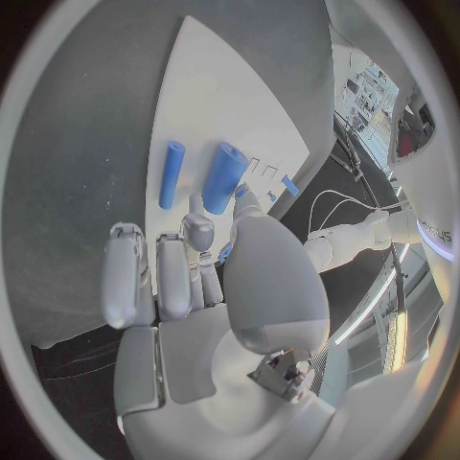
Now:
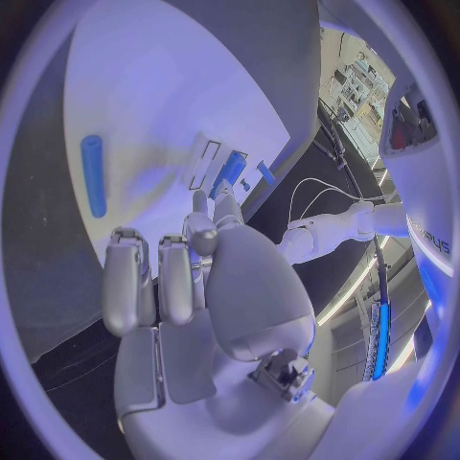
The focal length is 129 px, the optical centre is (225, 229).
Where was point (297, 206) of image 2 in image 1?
[317, 217]
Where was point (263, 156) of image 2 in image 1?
[287, 171]
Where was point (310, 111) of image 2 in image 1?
[325, 125]
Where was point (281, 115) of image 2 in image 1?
[302, 134]
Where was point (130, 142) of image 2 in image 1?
[198, 152]
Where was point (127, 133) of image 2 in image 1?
[197, 145]
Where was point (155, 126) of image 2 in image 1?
[216, 142]
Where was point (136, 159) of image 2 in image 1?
[199, 166]
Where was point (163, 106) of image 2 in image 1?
[223, 129]
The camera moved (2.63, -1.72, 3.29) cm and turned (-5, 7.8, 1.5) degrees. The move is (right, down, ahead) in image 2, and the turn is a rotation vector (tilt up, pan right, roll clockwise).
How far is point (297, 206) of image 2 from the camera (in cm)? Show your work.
Match in image 1: (317, 217)
Lens distortion: too large to triangulate
Depth ≈ 71.3 cm
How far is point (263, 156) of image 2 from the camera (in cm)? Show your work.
Match in image 1: (287, 171)
Lens distortion: too large to triangulate
Depth ≈ 25.4 cm
